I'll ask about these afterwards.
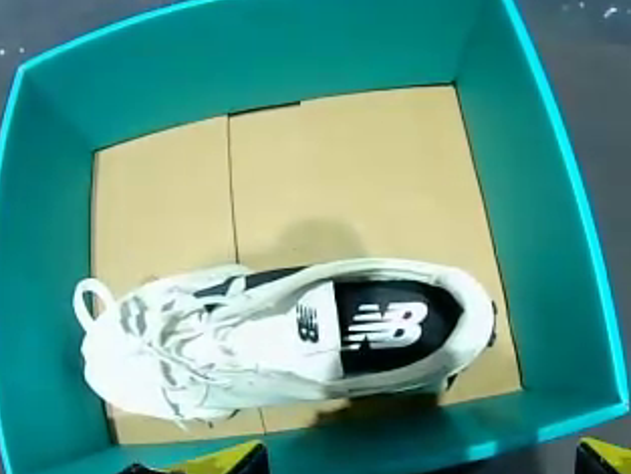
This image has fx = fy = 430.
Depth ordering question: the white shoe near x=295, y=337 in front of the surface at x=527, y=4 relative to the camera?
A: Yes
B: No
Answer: A
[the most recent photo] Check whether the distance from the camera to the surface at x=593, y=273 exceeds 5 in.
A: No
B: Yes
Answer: B
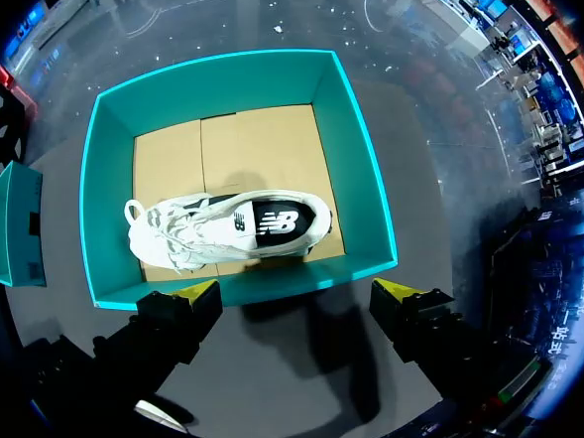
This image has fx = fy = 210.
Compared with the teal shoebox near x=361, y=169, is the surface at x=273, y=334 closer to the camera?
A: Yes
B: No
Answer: B
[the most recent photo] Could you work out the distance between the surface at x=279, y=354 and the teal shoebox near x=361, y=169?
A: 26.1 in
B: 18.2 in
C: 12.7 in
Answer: C
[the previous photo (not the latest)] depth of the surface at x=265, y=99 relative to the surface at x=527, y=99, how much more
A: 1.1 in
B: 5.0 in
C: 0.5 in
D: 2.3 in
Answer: B
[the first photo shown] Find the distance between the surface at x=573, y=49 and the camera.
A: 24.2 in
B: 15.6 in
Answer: B
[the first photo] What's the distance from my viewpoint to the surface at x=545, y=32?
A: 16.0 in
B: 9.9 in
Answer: A
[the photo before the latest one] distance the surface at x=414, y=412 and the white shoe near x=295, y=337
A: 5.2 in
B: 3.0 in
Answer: A
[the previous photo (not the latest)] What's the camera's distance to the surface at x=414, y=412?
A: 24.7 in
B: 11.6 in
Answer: B
